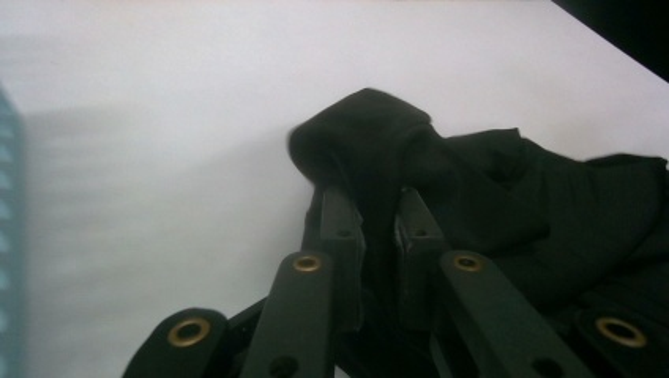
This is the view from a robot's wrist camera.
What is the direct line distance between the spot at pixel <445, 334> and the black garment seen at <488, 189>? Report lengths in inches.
approximately 5.0 in
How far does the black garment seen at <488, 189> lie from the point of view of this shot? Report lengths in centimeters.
approximately 17.8 cm
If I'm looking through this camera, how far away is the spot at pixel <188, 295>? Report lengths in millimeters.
approximately 154 mm
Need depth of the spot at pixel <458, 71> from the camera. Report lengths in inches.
approximately 12.8 in
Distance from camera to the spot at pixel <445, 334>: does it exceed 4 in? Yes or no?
no
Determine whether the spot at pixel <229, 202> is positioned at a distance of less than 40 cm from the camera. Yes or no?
yes
